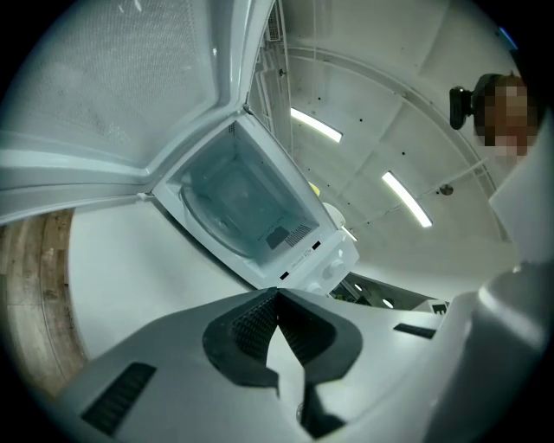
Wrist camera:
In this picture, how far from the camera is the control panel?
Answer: 10.9 inches
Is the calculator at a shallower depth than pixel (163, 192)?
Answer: I can't spot any calculator.
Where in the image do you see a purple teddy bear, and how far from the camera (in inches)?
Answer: I don't see the purple teddy bear anywhere in the frame.
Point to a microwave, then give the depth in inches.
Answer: (299, 260), 11.3 inches
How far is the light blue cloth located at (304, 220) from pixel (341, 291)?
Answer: I'd need a view that shows the light blue cloth, and this one doesn't.
